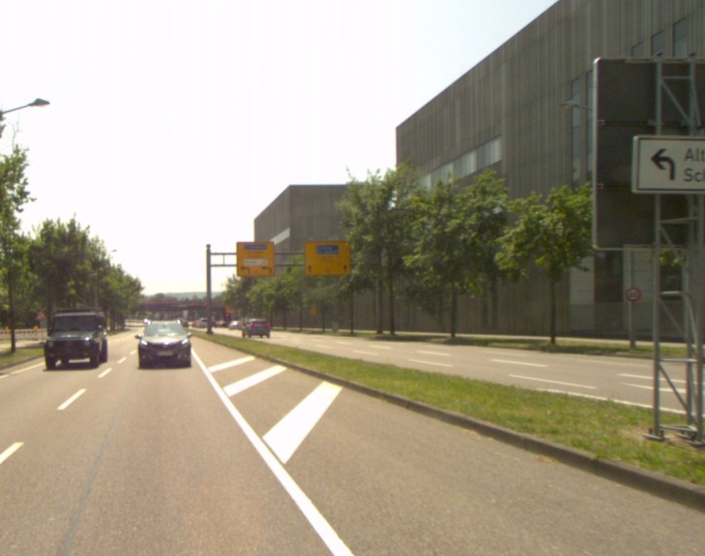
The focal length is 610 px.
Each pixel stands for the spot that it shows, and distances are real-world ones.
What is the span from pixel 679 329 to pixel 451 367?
20687mm

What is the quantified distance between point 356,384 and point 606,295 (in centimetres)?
3492

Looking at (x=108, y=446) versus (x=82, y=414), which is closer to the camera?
(x=108, y=446)

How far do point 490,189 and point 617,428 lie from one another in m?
35.7

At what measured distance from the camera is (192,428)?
8717mm

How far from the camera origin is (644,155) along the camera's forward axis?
7113 millimetres

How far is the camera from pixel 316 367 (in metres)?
17.1

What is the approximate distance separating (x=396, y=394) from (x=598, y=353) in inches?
756

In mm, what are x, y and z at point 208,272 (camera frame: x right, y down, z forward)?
(-12459, -547, 50829)

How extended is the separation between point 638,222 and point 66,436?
7303mm

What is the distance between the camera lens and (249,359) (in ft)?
74.1

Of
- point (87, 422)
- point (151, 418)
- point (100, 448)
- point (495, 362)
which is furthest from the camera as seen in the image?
point (495, 362)

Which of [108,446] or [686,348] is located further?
[686,348]

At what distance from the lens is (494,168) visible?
52893 millimetres

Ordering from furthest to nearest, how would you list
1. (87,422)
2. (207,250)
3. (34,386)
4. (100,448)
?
(207,250) > (34,386) > (87,422) > (100,448)

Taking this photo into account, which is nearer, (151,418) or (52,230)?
(151,418)

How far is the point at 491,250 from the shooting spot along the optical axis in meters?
40.7

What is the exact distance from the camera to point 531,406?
1046 cm

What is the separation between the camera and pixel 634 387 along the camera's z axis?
15.7 meters

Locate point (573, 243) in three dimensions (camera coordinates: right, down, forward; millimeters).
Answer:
(9105, -1420, 32105)

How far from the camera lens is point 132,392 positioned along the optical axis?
12811 millimetres

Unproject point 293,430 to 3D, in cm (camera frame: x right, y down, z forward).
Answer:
(-91, 220, 882)

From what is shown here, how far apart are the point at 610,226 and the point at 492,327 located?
1806 inches
